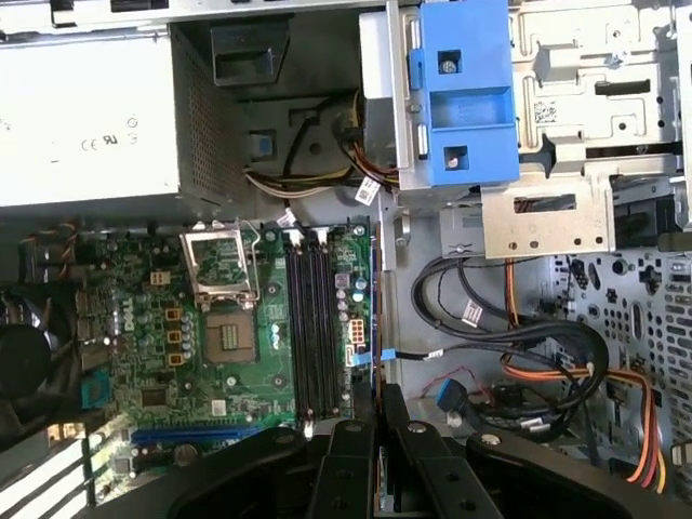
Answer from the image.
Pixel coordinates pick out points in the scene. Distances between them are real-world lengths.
Calculate the distance from the spot at pixel (x=478, y=398) to the spot at pixel (x=178, y=96). Reply in plain English.
The Euclidean distance from the spot at pixel (x=478, y=398) to the spot at pixel (x=178, y=96) measures 0.297 metres.
Which lies at a shorter distance from the camera: the spot at pixel (x=556, y=409) or the spot at pixel (x=240, y=71)? Reply in plain English.
Comparing how far the spot at pixel (x=556, y=409) and the spot at pixel (x=240, y=71) are from the camera, the nearer is the spot at pixel (x=240, y=71).
Is the spot at pixel (x=642, y=104) located more distant from the camera compared to the spot at pixel (x=422, y=271)?
No.
Please compute the straight-line distance between the spot at pixel (x=240, y=71) and the spot at pixel (x=440, y=261). Reply in plain English.
Between the spot at pixel (x=240, y=71) and the spot at pixel (x=440, y=261), the distance is 0.212 metres.
